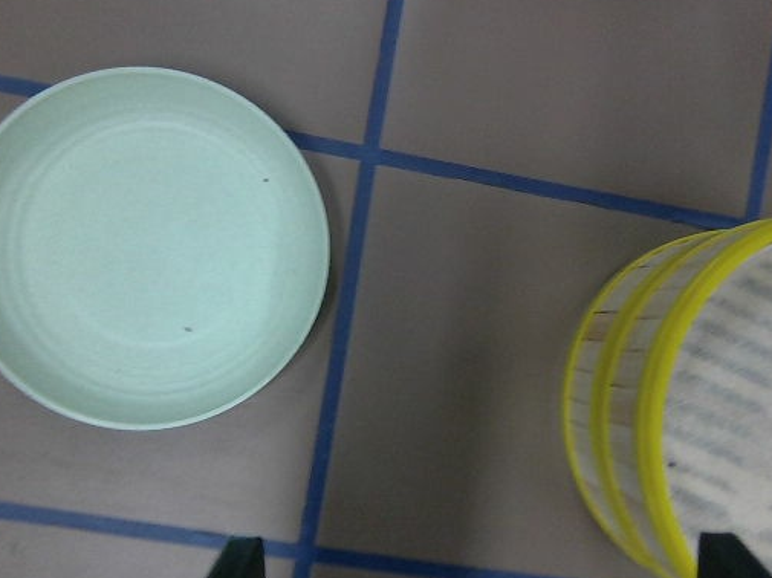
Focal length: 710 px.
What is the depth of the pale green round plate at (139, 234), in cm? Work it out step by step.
True span ~ 20.0 cm
Opposite edges: (139, 68), (139, 428)
Apparent span = 428 - 68 = 360 px
Depth = focal length * true span / apparent span = 710 * 20.0 / 360 = 39.4 cm
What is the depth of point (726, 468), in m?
0.355
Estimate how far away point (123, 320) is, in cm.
40.6
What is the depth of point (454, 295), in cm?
43.0
